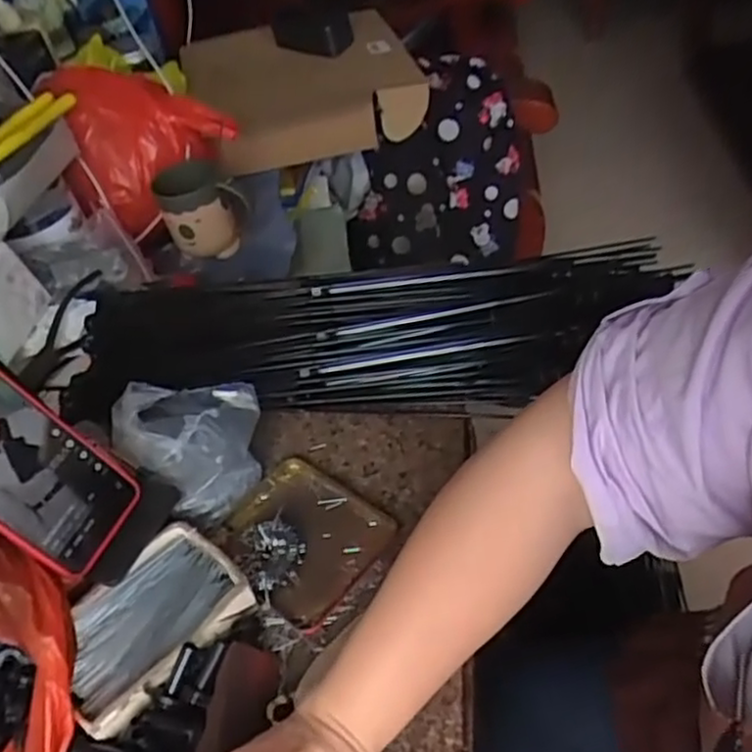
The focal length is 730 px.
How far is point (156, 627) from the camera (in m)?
0.469
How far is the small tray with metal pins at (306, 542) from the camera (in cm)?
53.6
